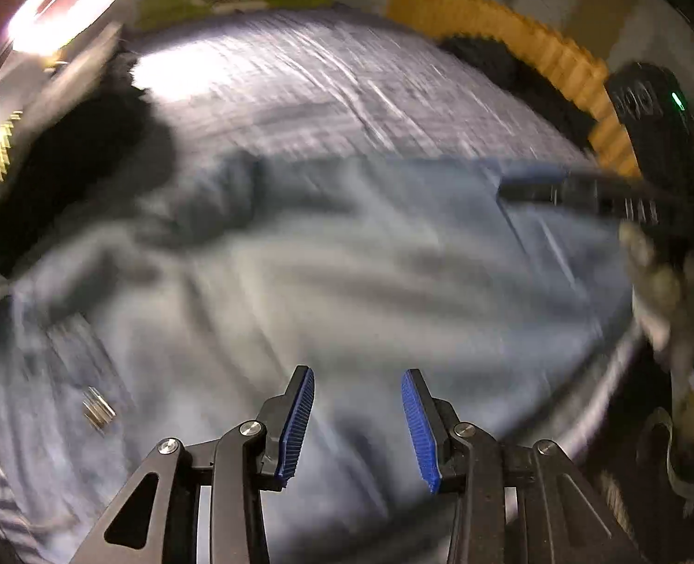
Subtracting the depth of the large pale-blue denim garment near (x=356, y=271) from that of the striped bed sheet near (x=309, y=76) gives 6 in.
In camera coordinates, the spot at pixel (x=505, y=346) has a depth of 7 in.
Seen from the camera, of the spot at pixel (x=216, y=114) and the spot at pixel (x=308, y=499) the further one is the spot at pixel (x=216, y=114).
